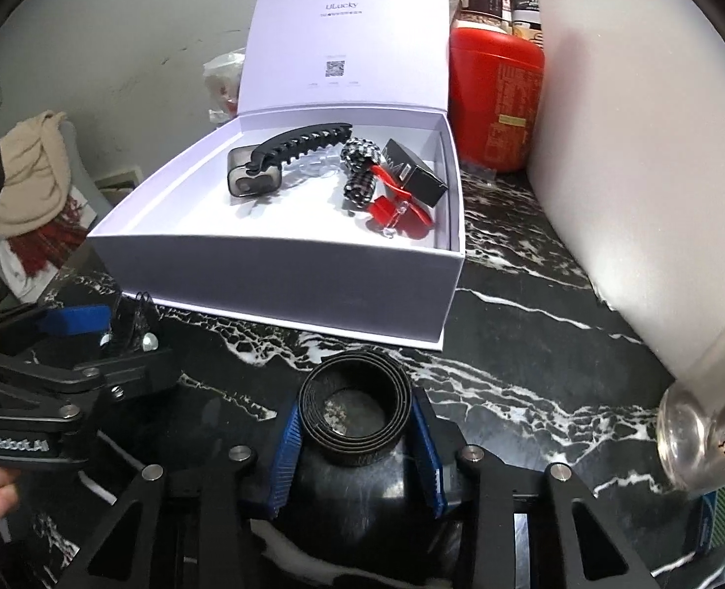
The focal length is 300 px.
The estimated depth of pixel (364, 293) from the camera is 128 mm.
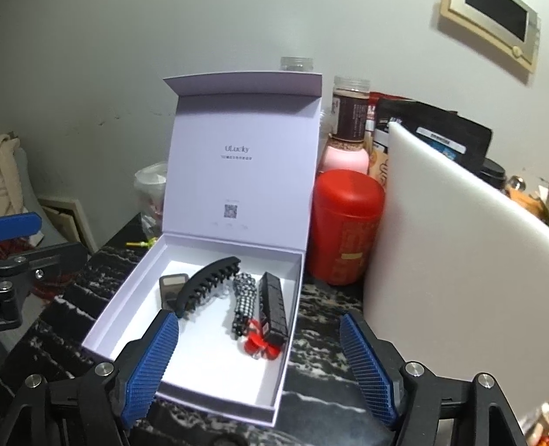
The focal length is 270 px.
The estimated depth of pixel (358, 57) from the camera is 412 mm.
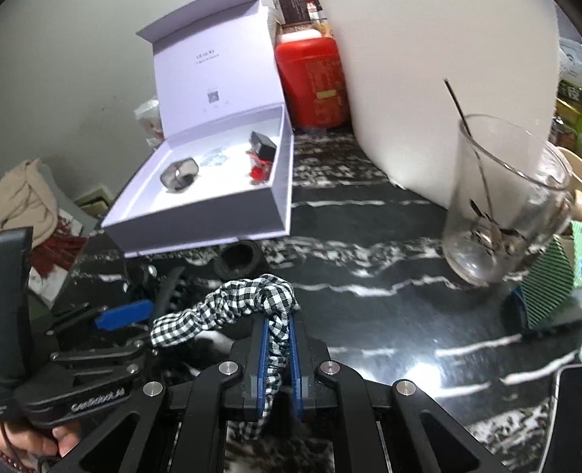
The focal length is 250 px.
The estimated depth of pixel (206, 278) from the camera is 224 mm.
